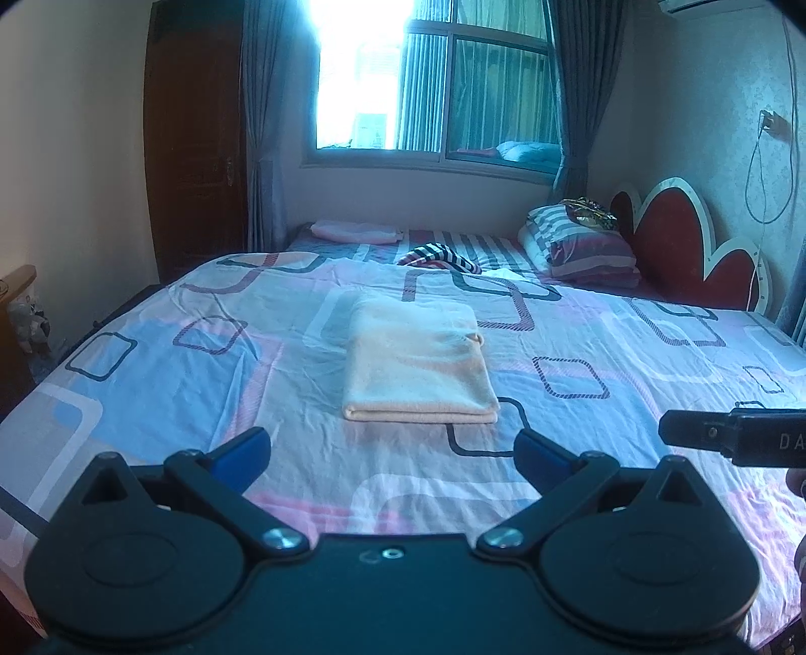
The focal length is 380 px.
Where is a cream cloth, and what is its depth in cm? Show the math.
Pixel: (417, 361)
Endpoints: (346, 354), (485, 361)
Span in pixels = √((485 - 346)² + (361 - 354)²) = 139 px
Actual span ≈ 17.8 cm
Distance = focal length · actual span / span in pixels = 380 · 17.8 / 139 = 48.7 cm
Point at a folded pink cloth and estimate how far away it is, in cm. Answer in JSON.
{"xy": [355, 232], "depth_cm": 200.6}
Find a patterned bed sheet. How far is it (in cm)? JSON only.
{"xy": [150, 373], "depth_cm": 43.3}
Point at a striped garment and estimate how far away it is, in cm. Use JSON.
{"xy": [438, 251], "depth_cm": 128.2}
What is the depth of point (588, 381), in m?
0.51
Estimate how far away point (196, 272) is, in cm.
74.2
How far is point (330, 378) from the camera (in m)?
0.48
